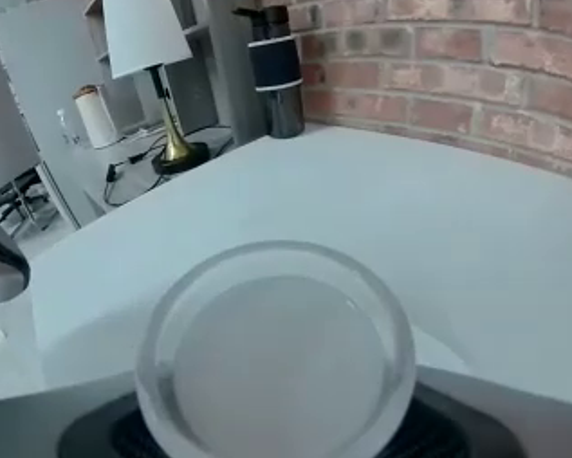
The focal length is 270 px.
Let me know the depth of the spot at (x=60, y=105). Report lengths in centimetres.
112.6 cm
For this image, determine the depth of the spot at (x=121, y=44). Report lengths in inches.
15.2 in
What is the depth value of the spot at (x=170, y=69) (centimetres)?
66.0 cm
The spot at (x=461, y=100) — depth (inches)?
14.5 in
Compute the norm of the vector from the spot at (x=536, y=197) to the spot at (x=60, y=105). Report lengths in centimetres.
183.6 cm
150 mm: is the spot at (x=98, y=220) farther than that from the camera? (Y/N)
Y
